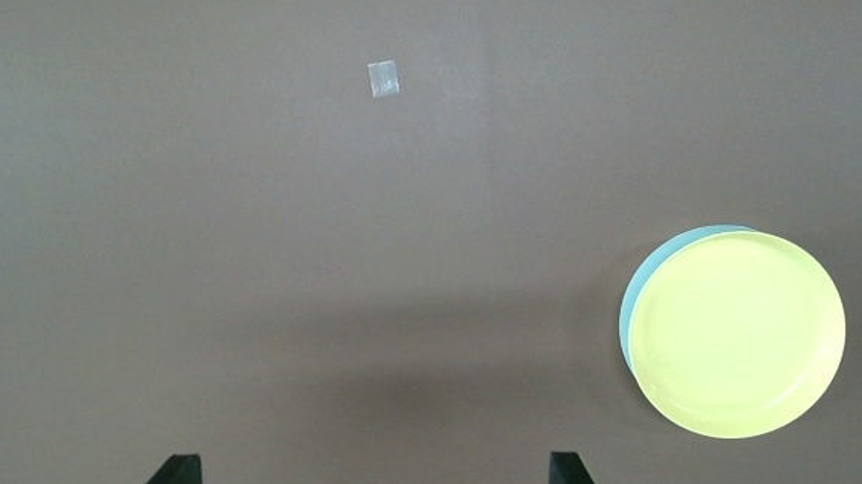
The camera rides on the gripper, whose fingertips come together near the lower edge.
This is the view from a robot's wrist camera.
forward reach from the fingertips to the green plate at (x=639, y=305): 0.35 metres
left/right shift for the green plate: right: 0.21 metres
